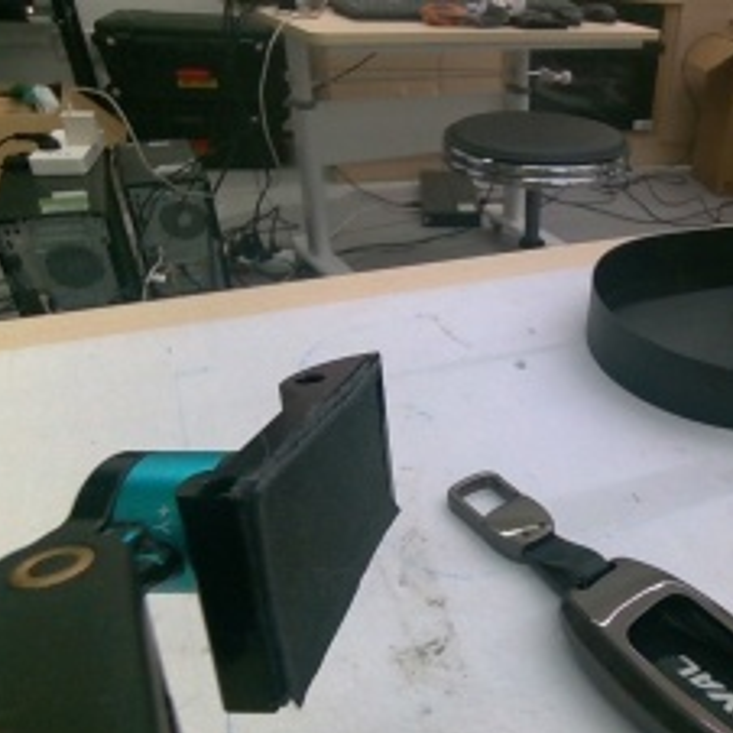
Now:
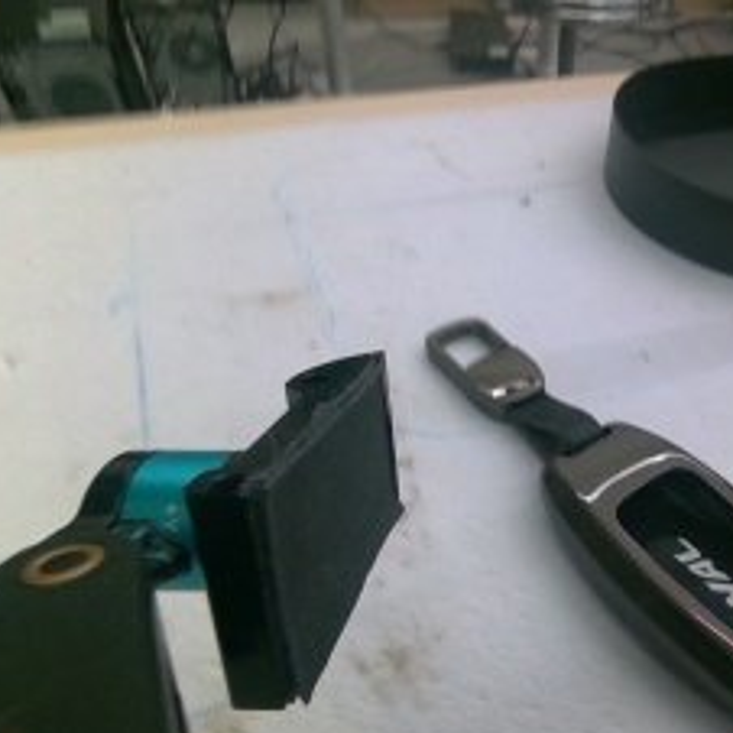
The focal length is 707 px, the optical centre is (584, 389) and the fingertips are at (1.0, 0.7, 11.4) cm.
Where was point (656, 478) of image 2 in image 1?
[657, 604]
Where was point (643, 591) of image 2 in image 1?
[655, 702]
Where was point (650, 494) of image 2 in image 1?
[653, 619]
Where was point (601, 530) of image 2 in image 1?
[616, 650]
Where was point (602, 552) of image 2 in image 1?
[618, 669]
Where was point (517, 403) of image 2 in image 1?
[532, 545]
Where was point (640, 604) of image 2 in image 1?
[653, 714]
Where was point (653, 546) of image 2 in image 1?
[659, 664]
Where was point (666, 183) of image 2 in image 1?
[640, 342]
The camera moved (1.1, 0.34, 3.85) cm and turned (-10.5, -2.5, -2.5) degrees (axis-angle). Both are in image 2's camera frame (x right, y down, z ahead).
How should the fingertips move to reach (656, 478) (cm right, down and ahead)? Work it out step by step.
Same point in image 1: (657, 604)
Lens distortion: small
Corrected for the turn = (657, 604) rotated by (10.5, 2.5, 2.5) degrees = (679, 473)
Shift in x = 679 - 656 = 23 px
Pixels from centre = 679 - 584 = 95 px
Depth = (focal length × move right - pixels from centre × move ahead) / shift = (707 × 1.1 - 95 × 3.85) / 23 = (777.7 - 365.75) / 23 = 411.95 / 23 = 17.9 cm
Right of the camera = (x - centre x) × depth / focal length = (656 - 584) × 17.9 / 707 = 1.8 cm
Down from the camera = (y - centre y) × depth / focal length = (478 - 389) × 17.9 / 707 = 2.3 cm
From the fingertips = (right, down, depth) - fingertips = (1.8, 2.3, 17.9) - (1.0, 0.7, 11.4) = (0.8, 1.6, 6.5) cm
Between the fingers? no
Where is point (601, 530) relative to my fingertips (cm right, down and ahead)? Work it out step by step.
Same point in image 1: (616, 650)
Lens distortion: small
Corrected for the turn = (616, 650) rotated by (10.5, 2.5, 2.5) degrees = (637, 513)
Shift in x = 637 - 601 = 36 px
Pixels from centre = 637 - 584 = 53 px
Depth = (focal length × move right - pixels from centre × move ahead) / shift = (707 × 1.1 - 53 × 3.85) / 36 = (777.7 - 204.05) / 36 = 573.65 / 36 = 15.9 cm
Right of the camera = (x - centre x) × depth / focal length = (601 - 584) × 15.9 / 707 = 0.4 cm
Down from the camera = (y - centre y) × depth / focal length = (530 - 389) × 15.9 / 707 = 3.2 cm
From the fingertips = (right, down, depth) - fingertips = (0.4, 3.2, 15.9) - (1.0, 0.7, 11.4) = (-0.6, 2.5, 4.5) cm
Between the fingers? no
